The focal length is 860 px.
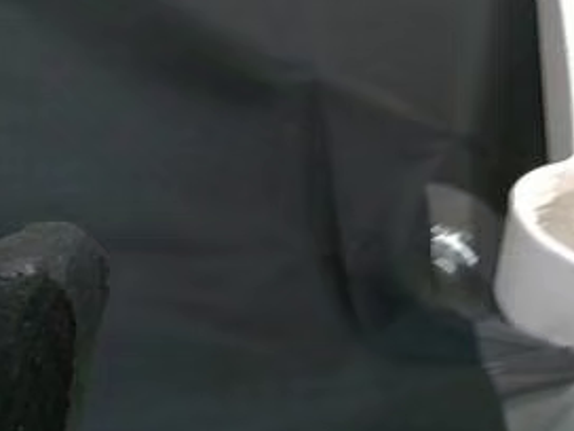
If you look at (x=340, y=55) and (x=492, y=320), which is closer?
(x=492, y=320)

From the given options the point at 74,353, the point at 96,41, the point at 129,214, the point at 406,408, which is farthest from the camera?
the point at 96,41

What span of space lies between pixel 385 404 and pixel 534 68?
216mm

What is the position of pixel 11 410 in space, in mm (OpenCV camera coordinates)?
(-24, 17, 76)

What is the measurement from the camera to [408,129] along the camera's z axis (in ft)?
1.102

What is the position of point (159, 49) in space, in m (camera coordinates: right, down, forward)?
(-0.056, -0.072, 0.375)

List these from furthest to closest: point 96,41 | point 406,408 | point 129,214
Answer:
point 96,41
point 129,214
point 406,408

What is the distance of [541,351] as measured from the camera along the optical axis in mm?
246

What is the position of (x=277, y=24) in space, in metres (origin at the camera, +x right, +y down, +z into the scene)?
(-0.005, -0.090, 0.403)

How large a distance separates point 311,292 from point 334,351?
0.024 metres

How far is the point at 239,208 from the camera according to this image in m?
0.292

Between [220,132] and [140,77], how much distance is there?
52mm

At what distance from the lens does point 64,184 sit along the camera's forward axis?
0.974 feet

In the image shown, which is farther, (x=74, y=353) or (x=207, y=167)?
(x=207, y=167)

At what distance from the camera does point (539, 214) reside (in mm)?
254

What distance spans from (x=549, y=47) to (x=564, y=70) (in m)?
0.043

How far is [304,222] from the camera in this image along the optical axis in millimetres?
287

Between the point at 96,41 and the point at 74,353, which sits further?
the point at 96,41

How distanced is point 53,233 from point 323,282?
0.572ft

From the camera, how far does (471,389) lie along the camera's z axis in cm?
23.4

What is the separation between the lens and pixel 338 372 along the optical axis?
9.32 inches

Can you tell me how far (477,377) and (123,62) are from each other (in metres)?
0.207

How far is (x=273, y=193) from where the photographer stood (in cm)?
29.9
